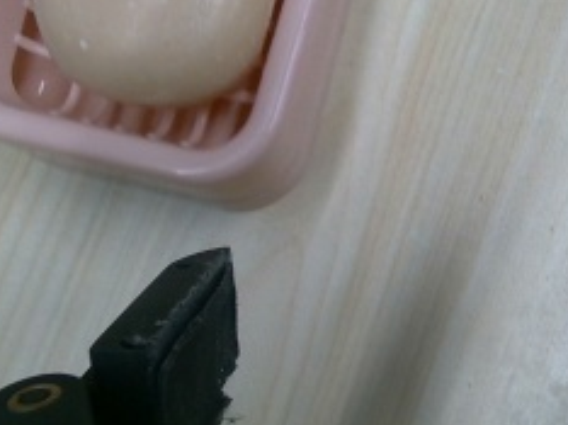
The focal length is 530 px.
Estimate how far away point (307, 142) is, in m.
0.146
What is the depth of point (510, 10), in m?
0.150
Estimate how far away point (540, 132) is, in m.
0.148
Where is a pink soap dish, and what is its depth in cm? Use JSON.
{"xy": [224, 149], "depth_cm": 11.6}
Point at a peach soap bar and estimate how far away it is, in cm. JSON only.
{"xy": [151, 23], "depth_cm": 11.0}
